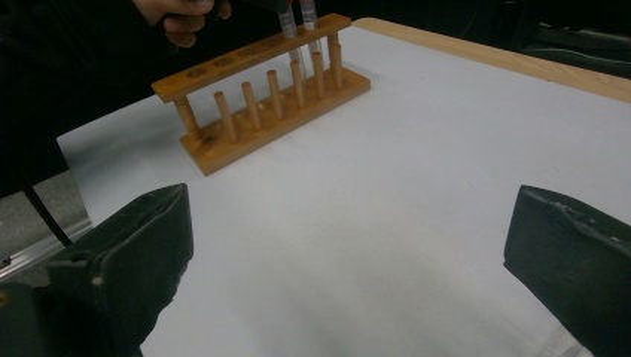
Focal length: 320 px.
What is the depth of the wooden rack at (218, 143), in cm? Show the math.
Physical size ≈ 20.5 cm
Opposite edges: (186, 125), (340, 49)
Apparent size = √((340 - 186)² + (125 - 49)²) = 172 px
Depth = focal length · physical size / apparent size = 320 · 20.5 / 172 = 38.1 cm
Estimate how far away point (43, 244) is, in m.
1.126
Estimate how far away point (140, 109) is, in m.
0.467
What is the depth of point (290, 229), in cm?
27.8
